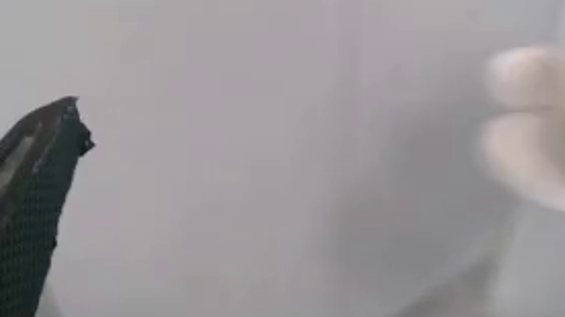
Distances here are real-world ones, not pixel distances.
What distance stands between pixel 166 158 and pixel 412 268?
33.8 centimetres

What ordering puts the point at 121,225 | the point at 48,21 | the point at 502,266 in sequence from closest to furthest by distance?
the point at 48,21 < the point at 121,225 < the point at 502,266

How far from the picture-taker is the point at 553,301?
2.489 feet

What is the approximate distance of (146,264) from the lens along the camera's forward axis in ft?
1.31

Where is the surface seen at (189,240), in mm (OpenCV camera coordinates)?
(-60, 51, 414)

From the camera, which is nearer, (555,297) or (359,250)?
(359,250)

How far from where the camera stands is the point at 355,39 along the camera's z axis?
1.405ft

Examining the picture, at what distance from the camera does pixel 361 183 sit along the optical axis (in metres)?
0.51

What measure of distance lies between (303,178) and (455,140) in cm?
17.6

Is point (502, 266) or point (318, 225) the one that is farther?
point (502, 266)

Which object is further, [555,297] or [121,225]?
[555,297]

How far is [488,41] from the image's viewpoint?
1.752 feet

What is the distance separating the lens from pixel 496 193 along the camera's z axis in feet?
2.25

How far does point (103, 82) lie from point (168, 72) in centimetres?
3.7

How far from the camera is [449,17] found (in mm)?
483

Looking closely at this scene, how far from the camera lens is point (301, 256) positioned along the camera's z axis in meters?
0.50

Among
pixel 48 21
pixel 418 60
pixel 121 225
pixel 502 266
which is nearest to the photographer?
pixel 48 21

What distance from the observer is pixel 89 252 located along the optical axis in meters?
0.37

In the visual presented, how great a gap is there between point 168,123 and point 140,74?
0.04 metres

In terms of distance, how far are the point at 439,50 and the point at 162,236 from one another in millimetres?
247

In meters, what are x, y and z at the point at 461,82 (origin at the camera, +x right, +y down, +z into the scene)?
(0.142, -0.061, 0.535)

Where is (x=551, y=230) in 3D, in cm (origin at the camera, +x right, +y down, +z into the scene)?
(27.7, 7.4, 69.2)

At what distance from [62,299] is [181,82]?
0.454 ft
